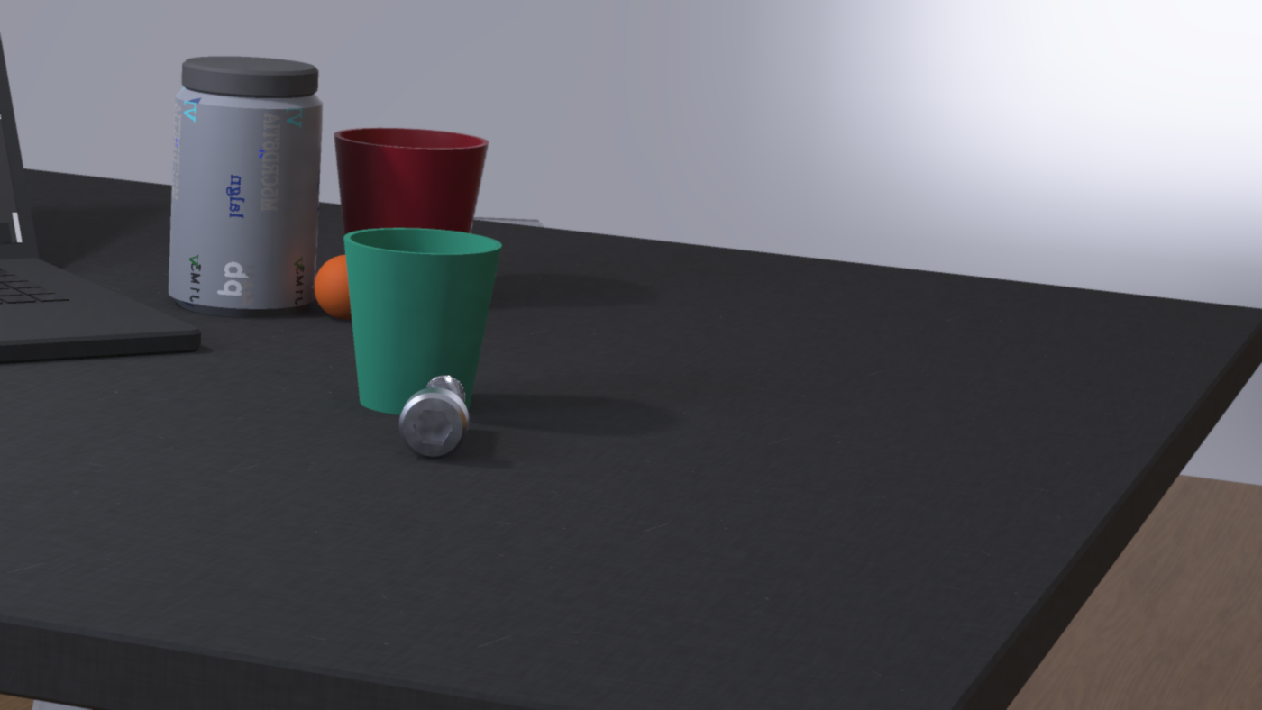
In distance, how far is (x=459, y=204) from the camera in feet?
5.726

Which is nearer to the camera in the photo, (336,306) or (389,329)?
(389,329)

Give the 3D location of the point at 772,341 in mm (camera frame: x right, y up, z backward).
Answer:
(79, 8, -1724)

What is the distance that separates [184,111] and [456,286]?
29.4 centimetres

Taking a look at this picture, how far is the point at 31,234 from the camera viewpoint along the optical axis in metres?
1.774

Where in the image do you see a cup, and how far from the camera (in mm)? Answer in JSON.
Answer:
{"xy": [417, 309], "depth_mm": 1458}

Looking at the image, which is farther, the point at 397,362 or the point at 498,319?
the point at 498,319

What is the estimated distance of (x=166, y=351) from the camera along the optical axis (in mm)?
1581

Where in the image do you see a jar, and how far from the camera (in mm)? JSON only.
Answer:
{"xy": [245, 186], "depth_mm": 1675}

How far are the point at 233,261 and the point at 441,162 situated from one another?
13.3 centimetres

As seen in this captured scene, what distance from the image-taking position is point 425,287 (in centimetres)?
145.4

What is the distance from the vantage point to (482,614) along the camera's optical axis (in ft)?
3.763

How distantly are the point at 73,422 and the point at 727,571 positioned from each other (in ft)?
1.169

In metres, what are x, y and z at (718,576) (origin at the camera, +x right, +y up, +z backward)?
(0.035, -0.088, -1.221)

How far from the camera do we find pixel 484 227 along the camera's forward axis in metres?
2.064

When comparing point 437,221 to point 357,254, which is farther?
point 437,221

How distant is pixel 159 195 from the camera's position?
2.112 metres

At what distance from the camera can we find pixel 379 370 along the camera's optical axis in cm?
147.3

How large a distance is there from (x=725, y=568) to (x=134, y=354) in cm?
45.5
